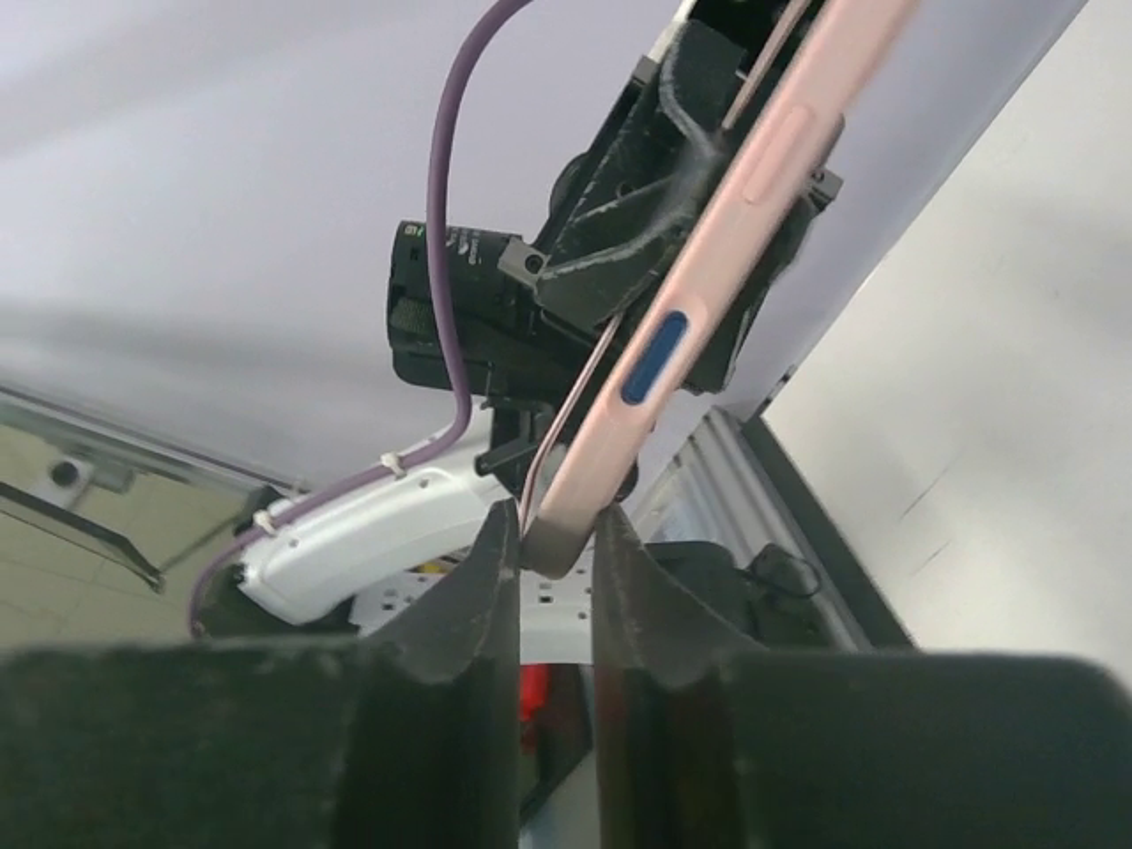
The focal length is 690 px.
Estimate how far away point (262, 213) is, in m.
0.596
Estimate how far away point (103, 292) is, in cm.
62.3
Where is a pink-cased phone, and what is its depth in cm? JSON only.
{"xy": [851, 36], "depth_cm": 11.0}
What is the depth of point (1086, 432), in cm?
39.3
